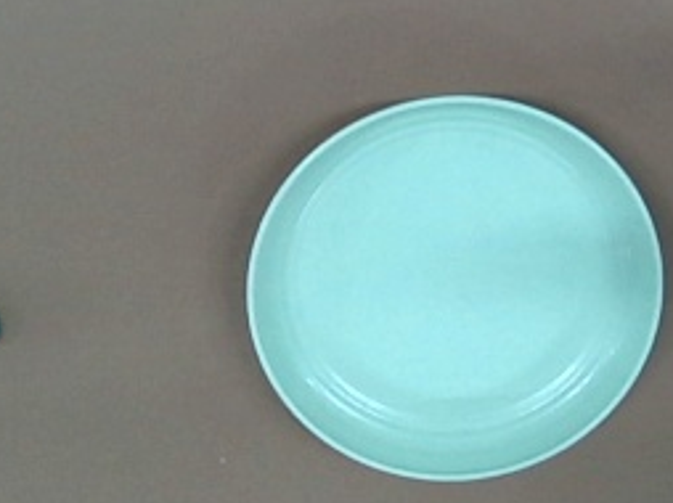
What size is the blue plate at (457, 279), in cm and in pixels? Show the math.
Actual size ≈ 19.8 cm
Edges: (250, 288), (661, 288)
Size in the image = 661 - 250 = 411 px
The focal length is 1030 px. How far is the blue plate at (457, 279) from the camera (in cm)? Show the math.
Distance from the camera = focal length · actual size / size in the image = 1030 · 19.8 / 411 = 49.6 cm
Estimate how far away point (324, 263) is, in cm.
50.1
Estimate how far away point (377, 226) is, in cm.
49.8
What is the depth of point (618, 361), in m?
0.512
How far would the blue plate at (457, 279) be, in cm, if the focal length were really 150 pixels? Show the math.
Distance from the camera = focal length · actual size / size in the image = 150 · 19.8 / 411 = 7.2 cm
